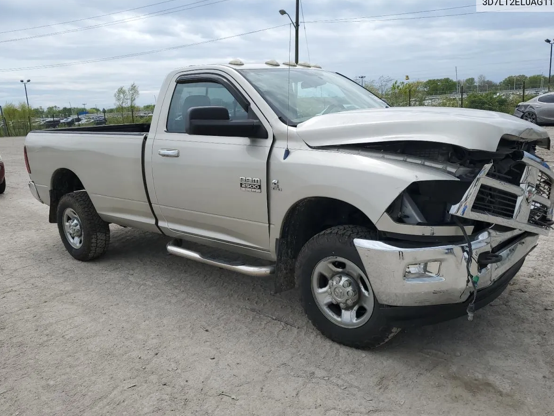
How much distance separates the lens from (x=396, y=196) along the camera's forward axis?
3034mm

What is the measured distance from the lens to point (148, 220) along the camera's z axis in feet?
16.6

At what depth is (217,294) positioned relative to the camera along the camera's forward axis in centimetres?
472

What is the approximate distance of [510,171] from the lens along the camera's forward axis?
3432mm

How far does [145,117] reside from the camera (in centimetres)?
999

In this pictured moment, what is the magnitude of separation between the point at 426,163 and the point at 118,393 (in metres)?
2.38

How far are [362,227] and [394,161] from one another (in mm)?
512

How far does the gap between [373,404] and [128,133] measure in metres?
3.52

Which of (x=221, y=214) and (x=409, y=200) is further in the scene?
(x=221, y=214)

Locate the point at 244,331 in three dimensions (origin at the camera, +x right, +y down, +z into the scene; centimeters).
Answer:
(-25, 96, 395)

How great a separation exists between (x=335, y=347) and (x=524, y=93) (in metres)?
25.6

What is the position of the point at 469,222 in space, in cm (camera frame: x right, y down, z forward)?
(119, 9, 312)

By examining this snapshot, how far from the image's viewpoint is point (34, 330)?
4.13 meters

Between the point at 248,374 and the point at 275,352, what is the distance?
331 millimetres

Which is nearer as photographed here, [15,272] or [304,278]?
[304,278]

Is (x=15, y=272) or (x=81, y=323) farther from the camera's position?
(x=15, y=272)

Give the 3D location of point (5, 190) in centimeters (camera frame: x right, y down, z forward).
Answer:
(-597, -38, 1131)

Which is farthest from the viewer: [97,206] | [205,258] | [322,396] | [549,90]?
[549,90]

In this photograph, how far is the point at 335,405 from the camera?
2.94 metres

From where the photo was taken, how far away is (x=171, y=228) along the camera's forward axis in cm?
482

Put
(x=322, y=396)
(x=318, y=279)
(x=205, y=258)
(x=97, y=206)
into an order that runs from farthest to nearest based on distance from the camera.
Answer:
1. (x=97, y=206)
2. (x=205, y=258)
3. (x=318, y=279)
4. (x=322, y=396)

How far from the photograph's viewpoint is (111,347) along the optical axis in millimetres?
3774

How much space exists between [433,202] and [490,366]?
3.75 feet
